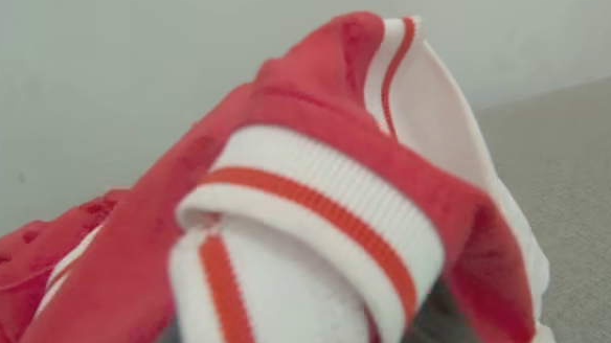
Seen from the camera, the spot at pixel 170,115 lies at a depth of 22.6 inches.
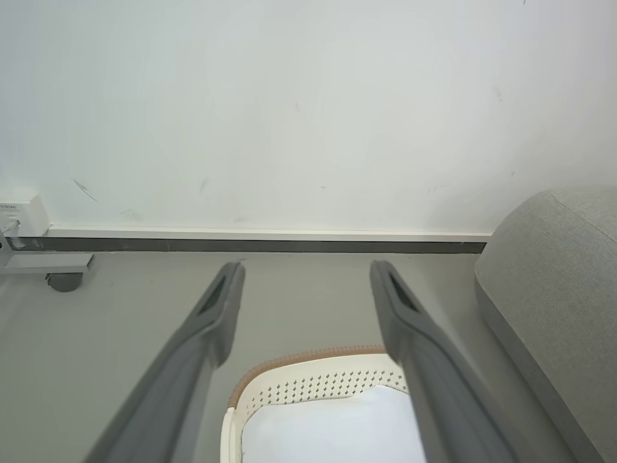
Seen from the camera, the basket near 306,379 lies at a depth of 18.0 inches.
